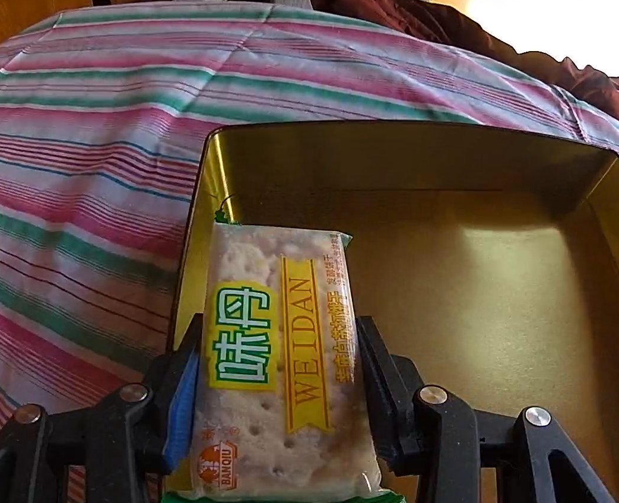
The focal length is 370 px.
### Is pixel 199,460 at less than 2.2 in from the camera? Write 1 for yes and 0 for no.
0

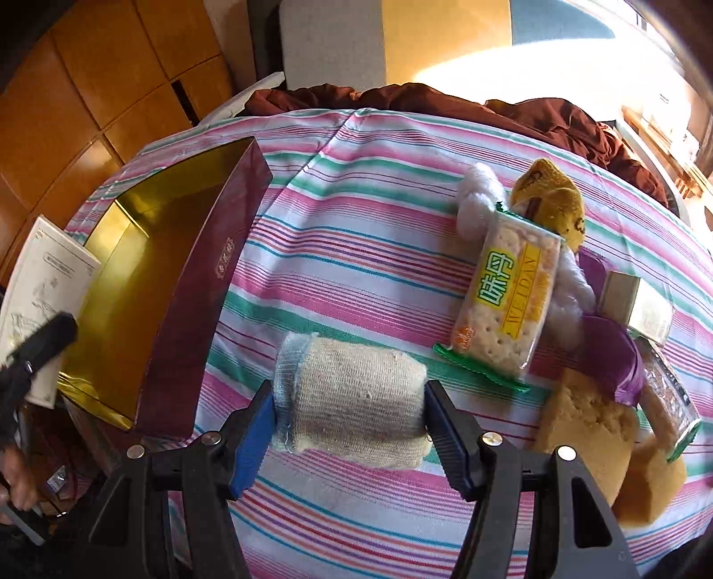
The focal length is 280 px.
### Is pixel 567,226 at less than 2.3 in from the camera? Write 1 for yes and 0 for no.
0

